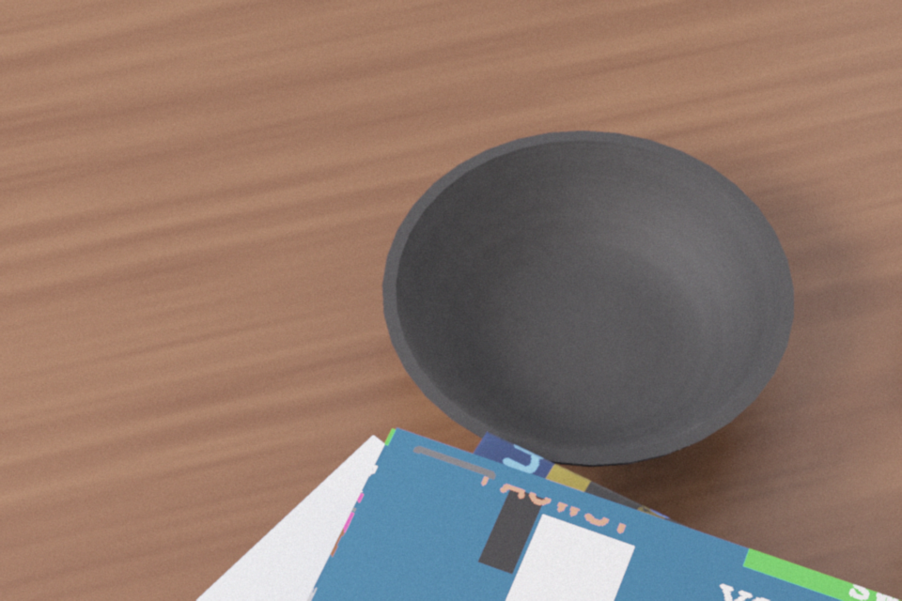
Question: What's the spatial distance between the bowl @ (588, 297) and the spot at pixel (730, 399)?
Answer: 5.0 cm

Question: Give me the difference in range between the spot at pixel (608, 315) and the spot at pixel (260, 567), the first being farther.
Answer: 8.1 cm

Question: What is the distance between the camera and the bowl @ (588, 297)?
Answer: 42.6 cm

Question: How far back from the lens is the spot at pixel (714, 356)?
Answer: 41.1 cm

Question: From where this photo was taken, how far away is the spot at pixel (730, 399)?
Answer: 39.0 cm

